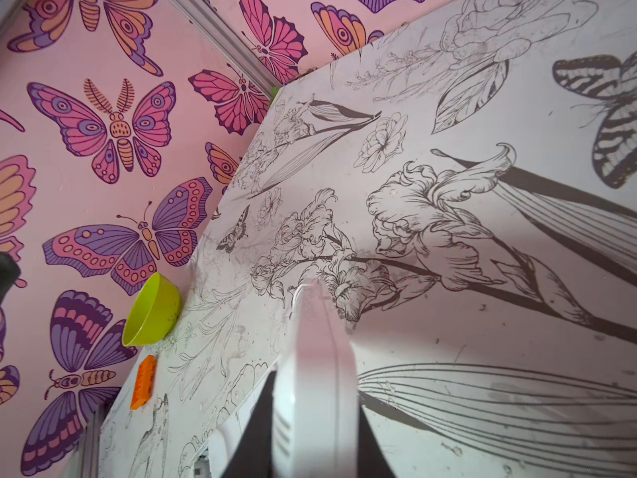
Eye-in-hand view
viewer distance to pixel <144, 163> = 50.0 cm
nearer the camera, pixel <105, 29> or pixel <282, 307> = pixel <282, 307>
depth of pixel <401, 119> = 26.5 cm
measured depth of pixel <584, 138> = 15.6 cm
